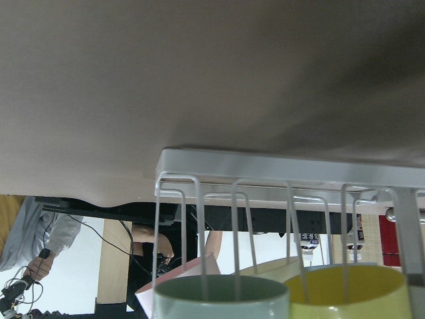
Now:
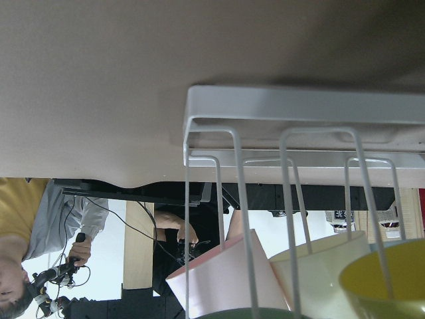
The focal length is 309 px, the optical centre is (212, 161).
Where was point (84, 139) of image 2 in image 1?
[66, 172]
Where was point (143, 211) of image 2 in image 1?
[121, 226]
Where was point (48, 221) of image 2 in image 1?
[24, 233]
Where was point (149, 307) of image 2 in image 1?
out of view
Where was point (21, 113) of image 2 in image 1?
[16, 154]
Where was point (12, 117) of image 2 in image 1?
[7, 156]
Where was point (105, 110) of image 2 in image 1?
[86, 156]
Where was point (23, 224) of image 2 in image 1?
out of view
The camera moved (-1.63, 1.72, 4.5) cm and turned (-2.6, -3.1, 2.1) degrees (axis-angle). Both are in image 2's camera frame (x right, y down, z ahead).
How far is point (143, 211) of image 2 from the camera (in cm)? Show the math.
Same point in image 1: (121, 226)
Lens distortion: small
With the camera's turn undone = (121, 226) rotated by (2.6, 3.1, -2.1) degrees = (142, 214)
Shift in y = 214 − 211 = 3 px, too small to triangulate
Depth by eye ≈ 107.6 cm
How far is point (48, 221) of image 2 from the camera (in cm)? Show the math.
Same point in image 1: (24, 233)
Lens distortion: small
With the camera's turn undone = (24, 233) rotated by (2.6, 3.1, -2.1) degrees = (50, 223)
Shift in x = 50 − 48 = 2 px, too small to triangulate
Depth by eye ≈ 126.2 cm
